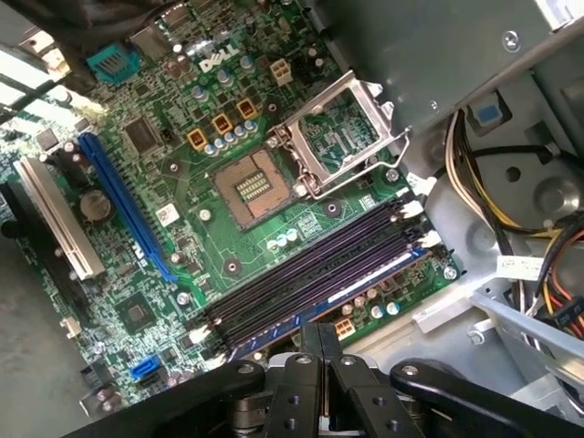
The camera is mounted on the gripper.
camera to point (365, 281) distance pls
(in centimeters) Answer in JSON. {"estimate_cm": 20.1}
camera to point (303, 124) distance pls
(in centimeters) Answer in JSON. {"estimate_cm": 23.0}
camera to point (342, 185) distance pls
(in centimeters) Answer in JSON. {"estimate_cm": 22.9}
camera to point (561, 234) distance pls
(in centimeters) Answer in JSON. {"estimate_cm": 18.1}
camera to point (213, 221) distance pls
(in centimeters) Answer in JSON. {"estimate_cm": 23.4}
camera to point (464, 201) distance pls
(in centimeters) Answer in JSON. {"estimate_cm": 23.5}
